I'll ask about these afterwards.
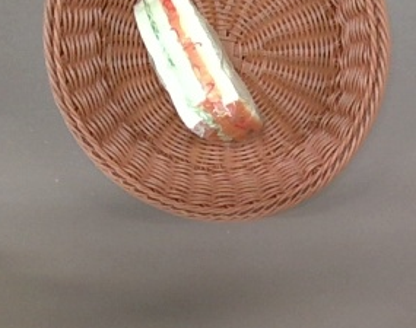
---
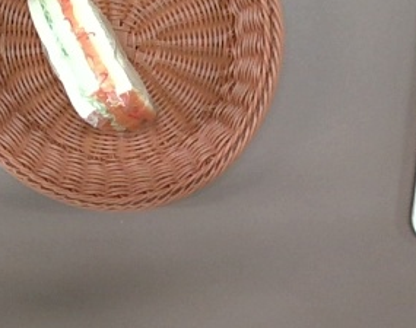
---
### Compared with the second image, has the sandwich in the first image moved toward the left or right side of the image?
Right

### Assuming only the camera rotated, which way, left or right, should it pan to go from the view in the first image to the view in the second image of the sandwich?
Right

